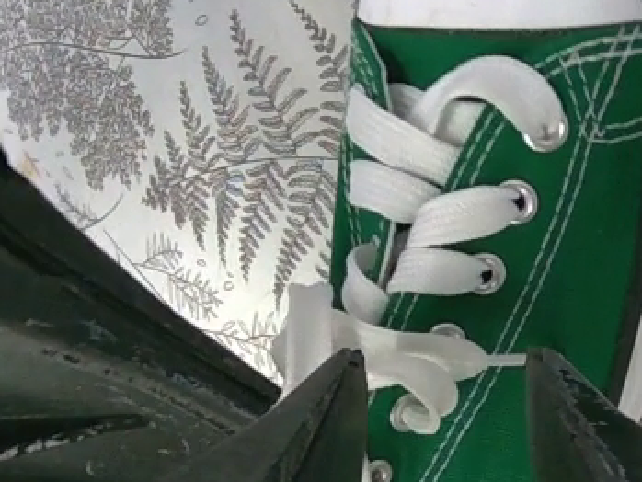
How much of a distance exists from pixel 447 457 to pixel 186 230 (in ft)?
0.549

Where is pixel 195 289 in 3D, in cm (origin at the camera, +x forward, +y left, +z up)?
(31.4, 4.6, -1.9)

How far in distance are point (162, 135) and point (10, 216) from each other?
173 millimetres

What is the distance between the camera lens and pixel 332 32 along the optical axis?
0.252 metres

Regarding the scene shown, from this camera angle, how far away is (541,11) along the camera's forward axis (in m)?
0.157

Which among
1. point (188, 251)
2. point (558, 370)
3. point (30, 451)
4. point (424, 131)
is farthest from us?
point (188, 251)

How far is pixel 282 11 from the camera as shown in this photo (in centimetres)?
26.5

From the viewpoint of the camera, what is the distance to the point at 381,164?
0.176 meters

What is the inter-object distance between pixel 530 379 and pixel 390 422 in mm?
40

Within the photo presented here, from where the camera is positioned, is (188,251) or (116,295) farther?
(188,251)

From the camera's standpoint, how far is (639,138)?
0.513 feet

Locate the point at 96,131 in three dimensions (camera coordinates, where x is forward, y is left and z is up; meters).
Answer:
(0.348, 0.091, 0.045)

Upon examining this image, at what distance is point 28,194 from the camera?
15.7 centimetres

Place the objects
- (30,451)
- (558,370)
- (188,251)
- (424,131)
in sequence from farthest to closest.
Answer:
(188,251), (424,131), (30,451), (558,370)

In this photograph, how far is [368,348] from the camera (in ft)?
0.540

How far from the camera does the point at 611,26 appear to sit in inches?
5.98

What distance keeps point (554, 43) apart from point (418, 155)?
3.7cm

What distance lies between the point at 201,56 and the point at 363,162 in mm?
137

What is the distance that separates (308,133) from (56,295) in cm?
13.3

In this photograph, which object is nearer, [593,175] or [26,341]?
[26,341]

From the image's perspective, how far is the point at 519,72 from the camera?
157mm

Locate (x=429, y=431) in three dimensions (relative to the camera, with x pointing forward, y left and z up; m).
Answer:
(0.172, -0.024, -0.042)

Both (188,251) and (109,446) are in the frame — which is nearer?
(109,446)
